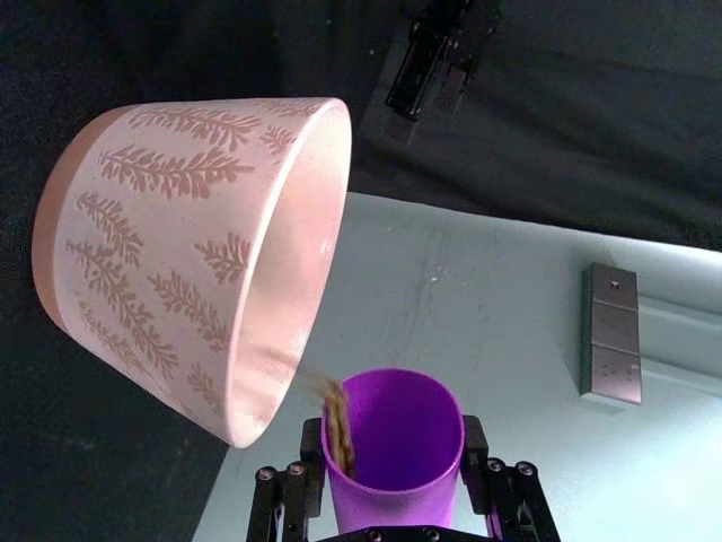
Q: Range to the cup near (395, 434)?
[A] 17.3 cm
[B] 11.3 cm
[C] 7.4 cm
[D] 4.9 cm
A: [A] 17.3 cm
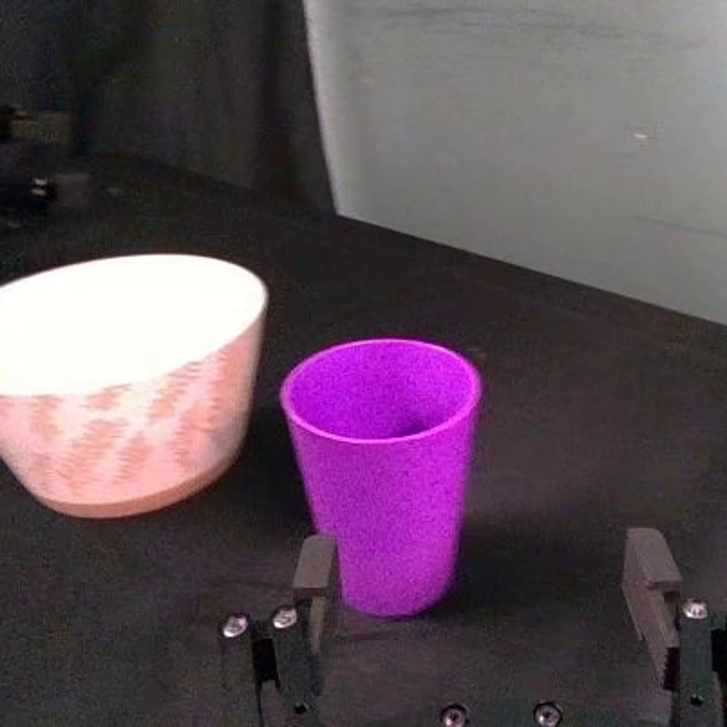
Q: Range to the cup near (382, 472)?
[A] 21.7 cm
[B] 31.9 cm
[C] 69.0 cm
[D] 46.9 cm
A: [A] 21.7 cm
